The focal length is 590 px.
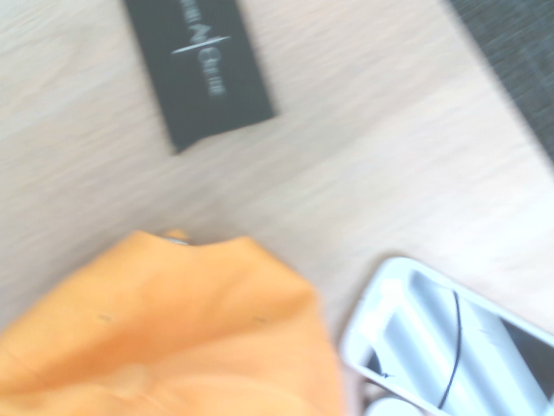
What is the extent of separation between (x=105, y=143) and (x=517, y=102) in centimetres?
89.7

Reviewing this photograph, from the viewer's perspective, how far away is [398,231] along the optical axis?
337 mm

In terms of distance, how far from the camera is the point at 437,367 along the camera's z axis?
0.326m

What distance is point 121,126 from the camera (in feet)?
1.107

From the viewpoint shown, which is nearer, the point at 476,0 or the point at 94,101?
the point at 94,101

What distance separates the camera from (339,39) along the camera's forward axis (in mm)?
337

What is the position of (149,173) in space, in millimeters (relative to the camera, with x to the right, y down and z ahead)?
(-73, -20, 337)

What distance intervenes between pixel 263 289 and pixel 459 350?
113mm

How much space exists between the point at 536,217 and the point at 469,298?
6.0 centimetres

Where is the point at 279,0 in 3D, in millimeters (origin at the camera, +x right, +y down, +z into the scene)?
(1, -118, 336)

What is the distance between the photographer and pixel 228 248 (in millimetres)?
314

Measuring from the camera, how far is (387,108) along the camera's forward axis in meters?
0.337

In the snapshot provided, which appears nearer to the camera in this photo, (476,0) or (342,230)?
(342,230)

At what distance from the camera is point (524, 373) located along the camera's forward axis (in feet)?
1.065

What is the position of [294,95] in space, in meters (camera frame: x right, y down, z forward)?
(0.010, -0.064, 0.337)

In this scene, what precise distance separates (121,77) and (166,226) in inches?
3.53

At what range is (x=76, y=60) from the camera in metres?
0.338

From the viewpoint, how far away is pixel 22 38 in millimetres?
338

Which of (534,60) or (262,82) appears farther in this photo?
(534,60)

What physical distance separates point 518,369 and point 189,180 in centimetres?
20.9

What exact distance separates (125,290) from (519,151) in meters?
0.228
